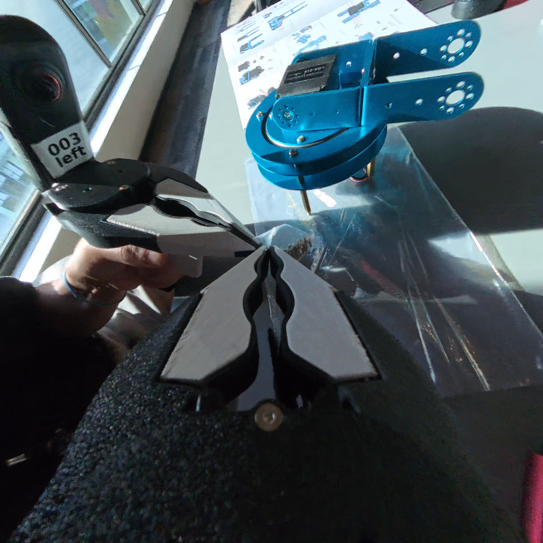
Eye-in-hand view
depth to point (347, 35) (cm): 35.6
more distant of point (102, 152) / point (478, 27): point (102, 152)
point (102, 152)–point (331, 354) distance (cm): 213.4
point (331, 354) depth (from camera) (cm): 7.0
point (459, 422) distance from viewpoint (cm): 13.9
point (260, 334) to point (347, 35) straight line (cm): 47.0
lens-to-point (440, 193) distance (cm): 20.4
